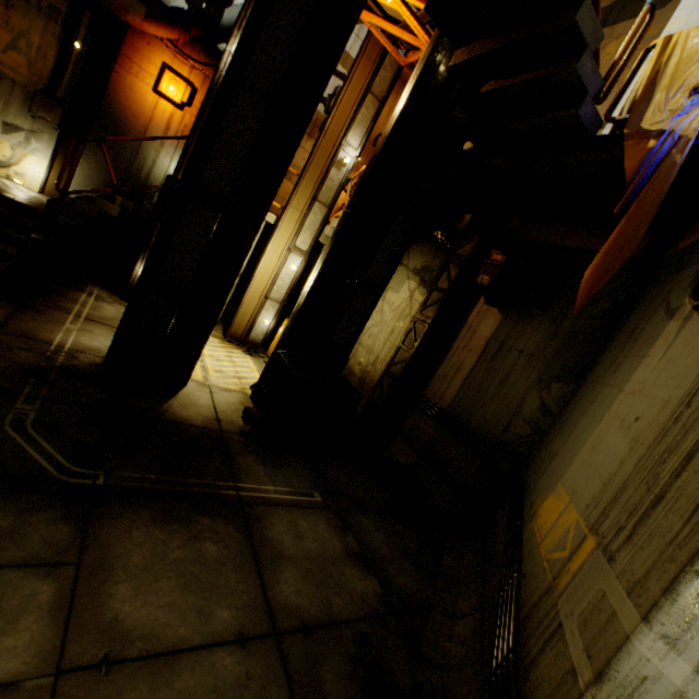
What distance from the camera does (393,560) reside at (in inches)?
181

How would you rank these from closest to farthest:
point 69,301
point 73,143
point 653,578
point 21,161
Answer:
point 653,578 < point 69,301 < point 73,143 < point 21,161

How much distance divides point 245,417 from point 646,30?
748 cm

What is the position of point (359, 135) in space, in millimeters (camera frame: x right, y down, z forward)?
(278, -5723, 9367)

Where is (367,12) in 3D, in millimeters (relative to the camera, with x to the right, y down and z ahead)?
(392, -7321, 7594)

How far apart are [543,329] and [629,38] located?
3.99 meters

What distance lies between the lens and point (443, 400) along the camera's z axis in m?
7.40

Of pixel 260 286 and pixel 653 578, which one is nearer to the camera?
pixel 653 578

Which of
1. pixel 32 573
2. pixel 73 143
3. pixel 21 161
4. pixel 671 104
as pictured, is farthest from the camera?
pixel 21 161

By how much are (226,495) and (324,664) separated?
198 centimetres

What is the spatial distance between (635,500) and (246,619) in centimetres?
317

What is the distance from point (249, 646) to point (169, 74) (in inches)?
468

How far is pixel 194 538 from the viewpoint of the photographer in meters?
3.42

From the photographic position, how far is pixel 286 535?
4059 millimetres

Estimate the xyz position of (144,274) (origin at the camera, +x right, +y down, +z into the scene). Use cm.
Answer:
(-286, -104, 488)

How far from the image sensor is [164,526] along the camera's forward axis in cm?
337

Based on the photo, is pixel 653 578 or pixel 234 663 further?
pixel 234 663

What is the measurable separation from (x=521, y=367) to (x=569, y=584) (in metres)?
4.24

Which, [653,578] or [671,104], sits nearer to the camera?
[653,578]

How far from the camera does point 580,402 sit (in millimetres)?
4855

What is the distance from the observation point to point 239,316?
9.73 m

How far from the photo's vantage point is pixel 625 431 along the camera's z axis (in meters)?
3.18

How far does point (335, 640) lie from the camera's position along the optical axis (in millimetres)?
3182
